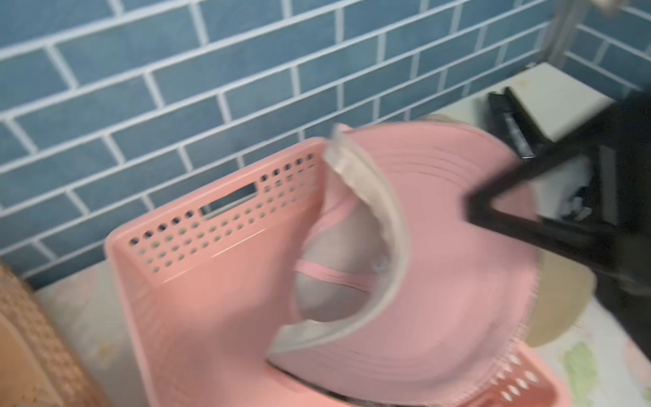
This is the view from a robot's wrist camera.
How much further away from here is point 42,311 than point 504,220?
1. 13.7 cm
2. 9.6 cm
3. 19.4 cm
3. 19.4 cm
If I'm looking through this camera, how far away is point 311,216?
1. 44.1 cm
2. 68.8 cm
1. 44.1 cm
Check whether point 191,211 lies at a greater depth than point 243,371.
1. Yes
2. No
1. Yes
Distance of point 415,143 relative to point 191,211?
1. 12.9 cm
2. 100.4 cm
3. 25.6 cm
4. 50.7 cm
3. 25.6 cm
